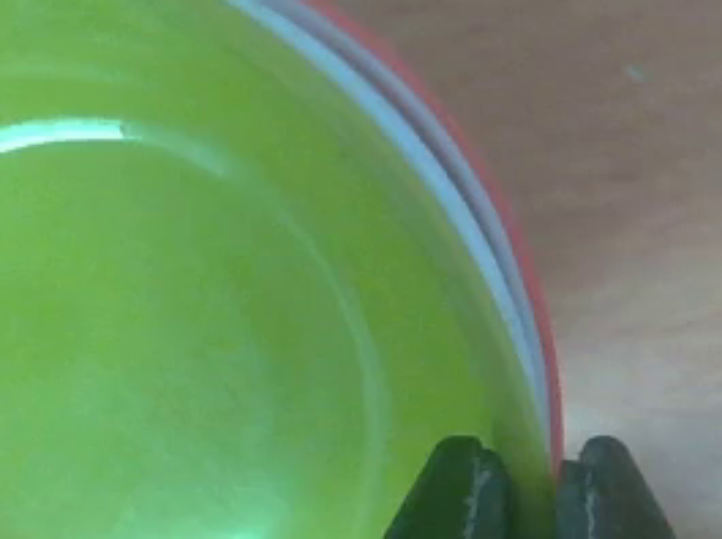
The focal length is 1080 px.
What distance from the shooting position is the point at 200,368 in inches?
5.73

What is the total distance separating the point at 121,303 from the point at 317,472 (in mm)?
33

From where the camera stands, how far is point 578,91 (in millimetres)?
171

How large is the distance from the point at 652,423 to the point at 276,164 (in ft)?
0.268

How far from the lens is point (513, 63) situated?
6.80 inches

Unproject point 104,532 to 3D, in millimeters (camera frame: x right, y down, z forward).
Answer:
(-32, 33, 151)

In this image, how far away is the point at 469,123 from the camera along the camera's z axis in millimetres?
176

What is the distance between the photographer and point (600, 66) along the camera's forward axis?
0.169 meters

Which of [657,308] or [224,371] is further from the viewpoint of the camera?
[657,308]

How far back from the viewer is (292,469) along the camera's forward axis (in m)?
0.146

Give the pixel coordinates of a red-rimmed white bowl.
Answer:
(513, 259)

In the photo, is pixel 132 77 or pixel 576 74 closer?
pixel 132 77

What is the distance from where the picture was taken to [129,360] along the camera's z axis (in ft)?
0.480

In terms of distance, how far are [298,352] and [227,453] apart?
1.7 cm

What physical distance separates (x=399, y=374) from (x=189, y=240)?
0.102 feet

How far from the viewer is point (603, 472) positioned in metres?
0.081

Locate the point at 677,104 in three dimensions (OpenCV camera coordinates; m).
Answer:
(0.051, -0.026, 0.167)
